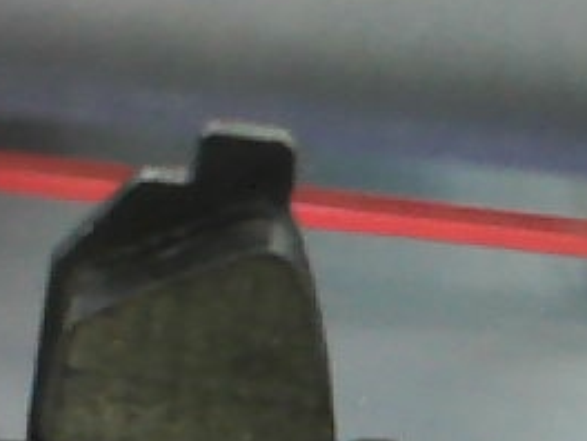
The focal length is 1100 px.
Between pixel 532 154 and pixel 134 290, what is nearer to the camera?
pixel 134 290

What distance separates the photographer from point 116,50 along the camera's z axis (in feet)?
2.051

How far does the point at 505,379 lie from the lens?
1528 mm

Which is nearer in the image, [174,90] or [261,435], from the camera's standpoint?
[261,435]

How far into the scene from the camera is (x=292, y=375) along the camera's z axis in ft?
0.378

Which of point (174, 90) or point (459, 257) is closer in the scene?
point (174, 90)

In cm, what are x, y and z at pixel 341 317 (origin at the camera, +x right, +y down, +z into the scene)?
(6.7, 13.8, 156.5)

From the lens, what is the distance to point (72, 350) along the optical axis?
0.372ft

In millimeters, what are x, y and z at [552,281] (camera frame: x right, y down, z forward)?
(384, 92, 1680)

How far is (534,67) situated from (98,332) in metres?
0.566

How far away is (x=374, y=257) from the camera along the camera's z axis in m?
1.667

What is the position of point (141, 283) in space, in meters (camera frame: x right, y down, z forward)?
(-0.016, 0.007, 0.116)

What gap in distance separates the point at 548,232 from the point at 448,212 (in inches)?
5.25

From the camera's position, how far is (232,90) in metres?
0.630

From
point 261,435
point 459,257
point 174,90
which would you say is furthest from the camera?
point 459,257

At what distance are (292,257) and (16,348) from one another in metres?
1.383

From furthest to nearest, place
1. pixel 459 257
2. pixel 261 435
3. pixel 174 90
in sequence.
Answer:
1. pixel 459 257
2. pixel 174 90
3. pixel 261 435

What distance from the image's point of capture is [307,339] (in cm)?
11.5

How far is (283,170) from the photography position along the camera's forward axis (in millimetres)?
124

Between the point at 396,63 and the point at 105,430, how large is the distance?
1.784 ft

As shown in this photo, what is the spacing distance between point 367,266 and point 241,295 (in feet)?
5.068

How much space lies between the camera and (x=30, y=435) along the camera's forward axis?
114 mm
